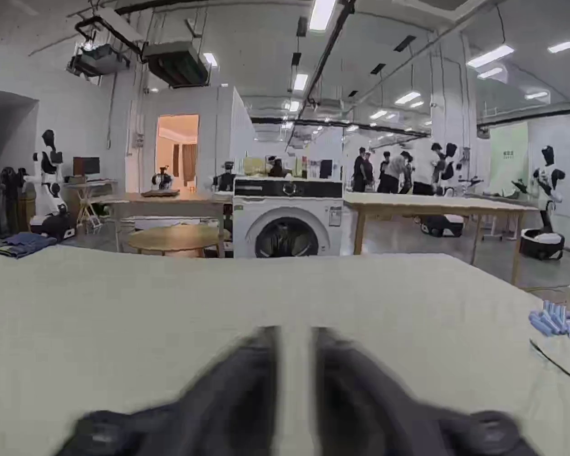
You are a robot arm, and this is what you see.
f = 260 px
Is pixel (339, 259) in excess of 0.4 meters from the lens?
Yes
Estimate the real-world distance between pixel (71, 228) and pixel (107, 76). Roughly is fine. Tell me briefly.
About 4.2 meters apart.
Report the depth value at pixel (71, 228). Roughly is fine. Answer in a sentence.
It's 2.8 meters away.
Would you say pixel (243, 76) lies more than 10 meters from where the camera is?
No
